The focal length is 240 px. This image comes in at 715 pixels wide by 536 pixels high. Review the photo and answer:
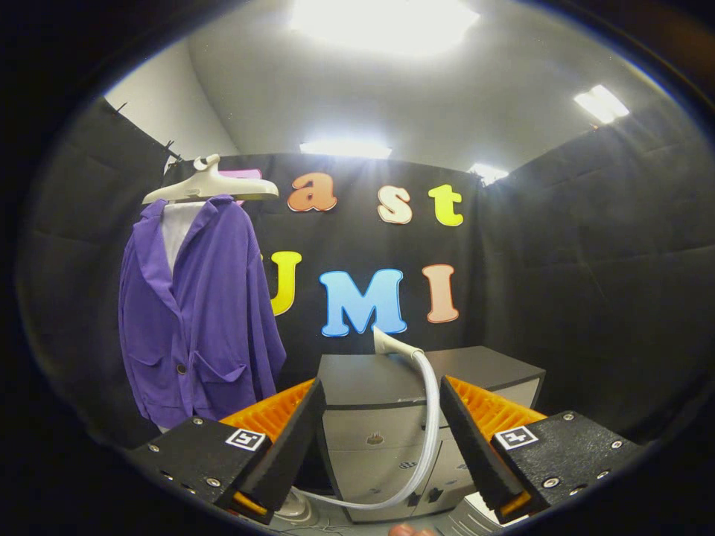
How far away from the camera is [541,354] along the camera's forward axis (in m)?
0.666

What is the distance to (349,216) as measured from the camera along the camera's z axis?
1080mm

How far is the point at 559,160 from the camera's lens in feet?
2.040

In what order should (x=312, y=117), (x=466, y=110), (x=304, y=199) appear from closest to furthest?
(x=304, y=199) → (x=466, y=110) → (x=312, y=117)

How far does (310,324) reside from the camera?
92.6 cm

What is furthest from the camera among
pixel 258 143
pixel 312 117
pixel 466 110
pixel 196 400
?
pixel 258 143

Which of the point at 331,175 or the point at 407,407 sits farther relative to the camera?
the point at 331,175

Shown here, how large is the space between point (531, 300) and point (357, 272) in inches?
28.87

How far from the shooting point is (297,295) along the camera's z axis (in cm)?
94.8

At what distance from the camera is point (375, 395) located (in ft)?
1.281

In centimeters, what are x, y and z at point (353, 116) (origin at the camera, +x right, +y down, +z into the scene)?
(-11.4, -222.8, 256.1)

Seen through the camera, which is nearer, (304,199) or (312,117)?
(304,199)

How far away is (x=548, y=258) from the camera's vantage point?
719mm

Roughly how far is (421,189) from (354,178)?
0.352m

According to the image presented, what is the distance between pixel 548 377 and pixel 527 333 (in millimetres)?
235

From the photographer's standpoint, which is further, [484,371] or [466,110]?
[466,110]

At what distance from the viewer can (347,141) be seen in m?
3.181

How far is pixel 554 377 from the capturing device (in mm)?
562

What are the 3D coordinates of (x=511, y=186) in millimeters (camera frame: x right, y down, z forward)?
(729, -467, 952)

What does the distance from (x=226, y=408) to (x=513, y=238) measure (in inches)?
47.90

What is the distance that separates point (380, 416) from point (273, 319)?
30.3 cm

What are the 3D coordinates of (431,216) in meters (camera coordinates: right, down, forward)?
(0.365, -0.301, 1.158)

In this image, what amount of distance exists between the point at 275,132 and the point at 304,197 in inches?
110.98
